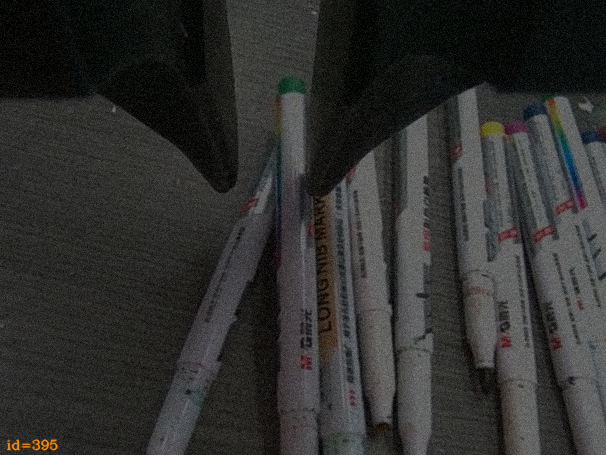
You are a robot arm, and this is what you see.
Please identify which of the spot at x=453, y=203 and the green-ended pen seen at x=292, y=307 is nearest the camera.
The green-ended pen seen at x=292, y=307 is the nearer one.
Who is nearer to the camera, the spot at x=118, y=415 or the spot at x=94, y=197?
The spot at x=118, y=415, I think.
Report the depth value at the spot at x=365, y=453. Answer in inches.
It's roughly 5.3 inches from the lens.
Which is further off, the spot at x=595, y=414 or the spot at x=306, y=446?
The spot at x=595, y=414.
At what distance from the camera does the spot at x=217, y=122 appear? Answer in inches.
It's roughly 3.7 inches from the lens.
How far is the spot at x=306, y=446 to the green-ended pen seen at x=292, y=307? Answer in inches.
Around 1.3 inches.
